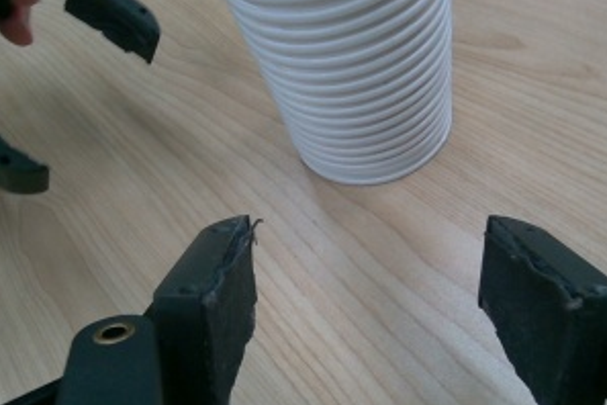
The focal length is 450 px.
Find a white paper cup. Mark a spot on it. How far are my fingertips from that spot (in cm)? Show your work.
Where the fingertips would meet: pixel (367, 250), depth ~ 11.2 cm
White paper cup: pixel (346, 37), depth ~ 12.6 cm
Forward = object depth - fingertip depth = 12.6 - 11.2 = 1.4 cm
Right of the fingertips ~ -0.5 cm
Down from the fingertips ~ -5.9 cm
Total distance = sqrt(forward**2 + right**2 + down**2) = sqrt(1.4**2 + (-0.5)**2 + (-5.9)**2) = 6.1 cm
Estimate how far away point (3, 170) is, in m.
0.142
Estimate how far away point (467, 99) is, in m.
0.199
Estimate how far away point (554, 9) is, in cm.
21.3
